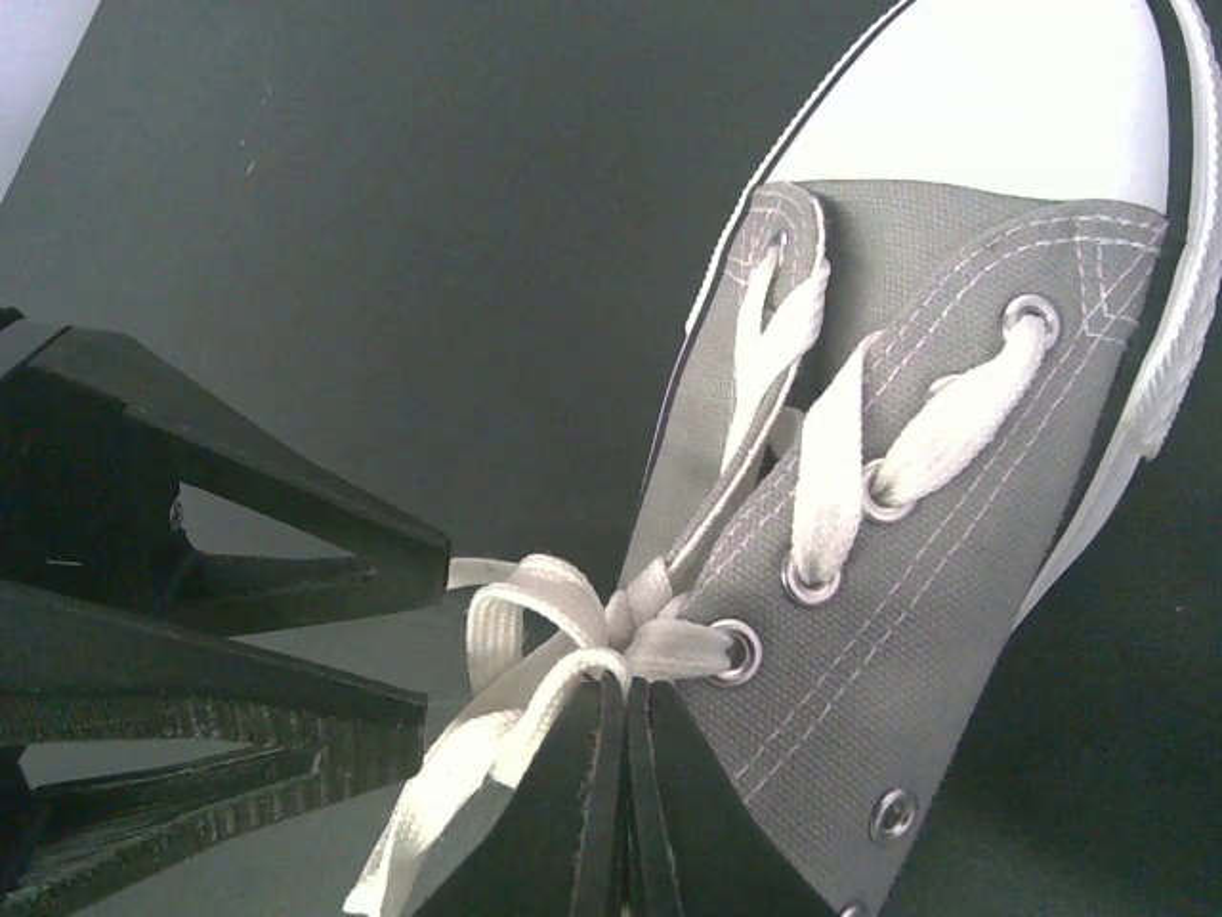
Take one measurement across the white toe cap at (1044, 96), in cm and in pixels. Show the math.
Actual size: about 5.6 cm
Edges: (839, 80), (1165, 107)
Size in the image = sqrt((1165 - 839)^2 + (107 - 80)^2) = 327 px
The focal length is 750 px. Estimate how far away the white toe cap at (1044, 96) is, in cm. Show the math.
Depth = focal length * actual size / size in the image = 750 * 5.6 / 327 = 12.8 cm
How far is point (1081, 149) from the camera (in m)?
0.12
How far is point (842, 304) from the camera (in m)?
0.12
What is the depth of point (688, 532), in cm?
11.4
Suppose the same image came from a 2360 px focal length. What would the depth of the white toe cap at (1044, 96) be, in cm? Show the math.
Depth = focal length * actual size / size in the image = 2360 * 5.6 / 327 = 40.4 cm
